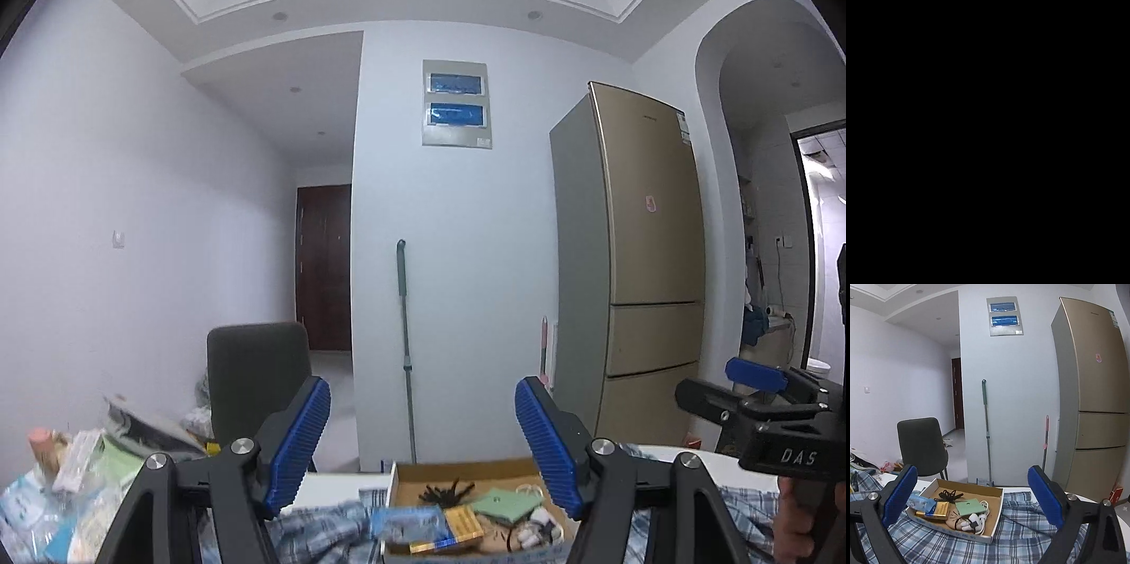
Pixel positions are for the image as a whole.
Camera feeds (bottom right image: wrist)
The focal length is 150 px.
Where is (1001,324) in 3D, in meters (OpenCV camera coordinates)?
(0.152, -0.977, 1.187)

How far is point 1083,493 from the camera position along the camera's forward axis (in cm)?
89.2

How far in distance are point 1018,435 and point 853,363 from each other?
83.19 inches

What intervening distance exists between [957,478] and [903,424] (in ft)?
3.774

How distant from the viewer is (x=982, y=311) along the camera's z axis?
117.9cm

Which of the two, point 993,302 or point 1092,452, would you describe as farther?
point 993,302

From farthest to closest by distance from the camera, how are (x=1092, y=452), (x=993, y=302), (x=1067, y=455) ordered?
(x=993, y=302) → (x=1067, y=455) → (x=1092, y=452)

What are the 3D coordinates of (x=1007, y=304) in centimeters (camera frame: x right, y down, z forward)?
(23.0, -123.3, 111.7)

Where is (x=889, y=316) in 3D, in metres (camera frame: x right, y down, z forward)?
(-1.457, -1.687, 1.341)

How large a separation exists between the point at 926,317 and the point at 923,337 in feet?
2.779

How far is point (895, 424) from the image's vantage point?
193.5 centimetres

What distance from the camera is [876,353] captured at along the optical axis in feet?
4.566

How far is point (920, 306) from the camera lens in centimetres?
136.1

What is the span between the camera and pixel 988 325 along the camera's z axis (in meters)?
1.215

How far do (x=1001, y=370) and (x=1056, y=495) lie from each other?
134.7cm

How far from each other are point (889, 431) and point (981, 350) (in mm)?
1744

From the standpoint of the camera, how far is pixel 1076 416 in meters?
0.844

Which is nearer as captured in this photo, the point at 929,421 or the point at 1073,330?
the point at 1073,330

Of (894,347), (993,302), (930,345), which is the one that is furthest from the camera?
(930,345)

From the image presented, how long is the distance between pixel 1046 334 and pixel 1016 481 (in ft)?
5.130

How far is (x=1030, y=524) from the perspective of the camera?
0.960 ft

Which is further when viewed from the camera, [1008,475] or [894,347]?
[894,347]

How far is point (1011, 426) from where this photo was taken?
1.393 m
